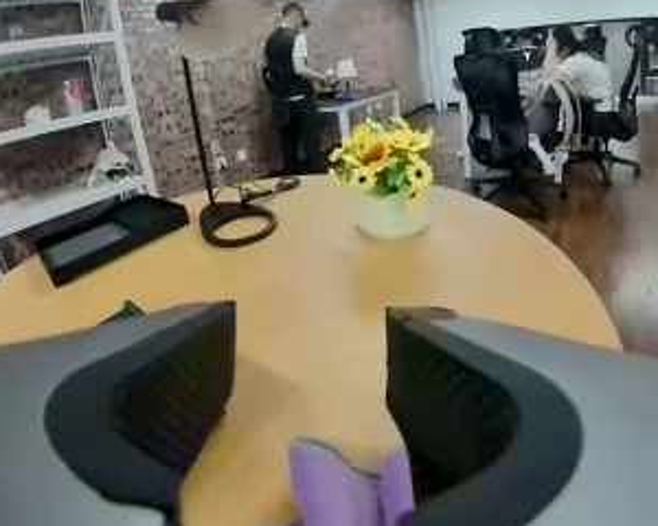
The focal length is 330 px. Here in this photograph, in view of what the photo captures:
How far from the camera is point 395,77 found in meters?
4.640

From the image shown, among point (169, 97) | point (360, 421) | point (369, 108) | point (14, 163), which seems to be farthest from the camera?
point (369, 108)

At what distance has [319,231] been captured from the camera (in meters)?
0.596

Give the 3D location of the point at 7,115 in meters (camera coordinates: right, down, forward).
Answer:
(-2.051, -0.743, 1.408)

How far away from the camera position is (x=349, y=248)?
53.5 cm

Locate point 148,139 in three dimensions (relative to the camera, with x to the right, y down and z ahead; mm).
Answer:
(-1428, -887, 2230)

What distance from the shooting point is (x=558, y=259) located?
411mm

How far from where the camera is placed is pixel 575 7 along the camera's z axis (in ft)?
9.764

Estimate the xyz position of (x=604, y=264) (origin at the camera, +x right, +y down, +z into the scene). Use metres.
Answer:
(1.363, 0.106, 1.454)

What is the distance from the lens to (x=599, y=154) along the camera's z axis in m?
2.089

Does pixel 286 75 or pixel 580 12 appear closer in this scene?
pixel 286 75

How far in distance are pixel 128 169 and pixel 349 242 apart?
1.720 meters

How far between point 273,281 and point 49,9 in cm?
250.9

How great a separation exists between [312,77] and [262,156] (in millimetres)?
1011

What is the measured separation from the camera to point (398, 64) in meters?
4.629

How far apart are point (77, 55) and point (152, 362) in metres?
2.604

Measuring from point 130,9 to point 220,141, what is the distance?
1363 millimetres

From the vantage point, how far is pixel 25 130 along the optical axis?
113.7 cm

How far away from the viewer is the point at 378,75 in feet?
13.997

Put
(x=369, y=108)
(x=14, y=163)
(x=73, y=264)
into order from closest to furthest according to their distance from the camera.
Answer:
(x=73, y=264), (x=14, y=163), (x=369, y=108)

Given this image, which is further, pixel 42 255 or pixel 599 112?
pixel 599 112

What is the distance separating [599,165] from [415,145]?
2.575 m

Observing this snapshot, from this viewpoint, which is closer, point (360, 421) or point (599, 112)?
point (360, 421)
